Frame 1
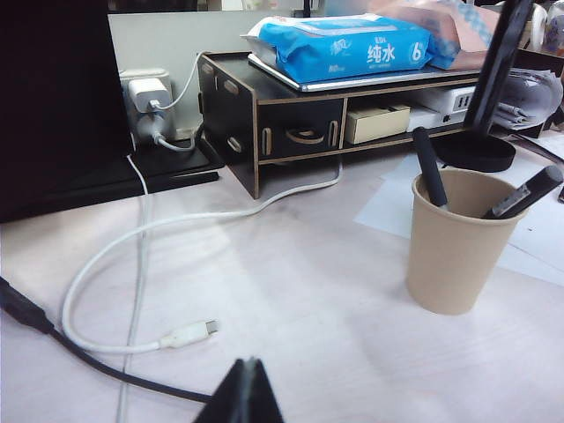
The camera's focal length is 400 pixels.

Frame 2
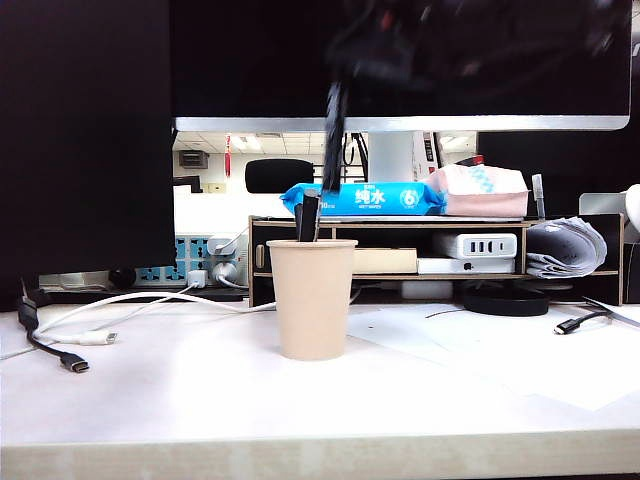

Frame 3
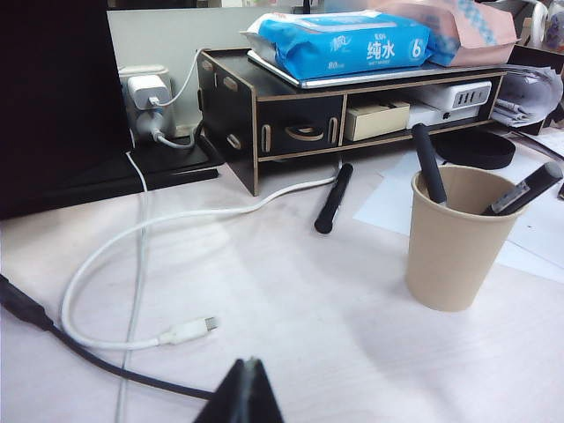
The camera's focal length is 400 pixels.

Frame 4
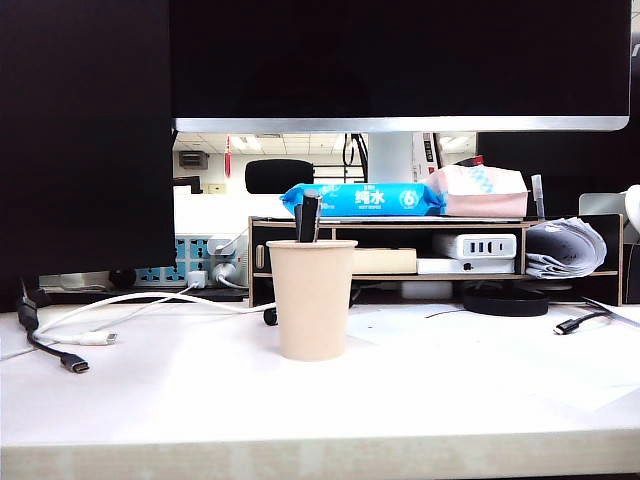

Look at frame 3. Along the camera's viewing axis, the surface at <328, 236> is 0.383 metres out.
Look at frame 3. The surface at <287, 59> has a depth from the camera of 0.405 metres.
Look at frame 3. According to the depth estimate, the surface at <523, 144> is 0.593 metres from the camera.
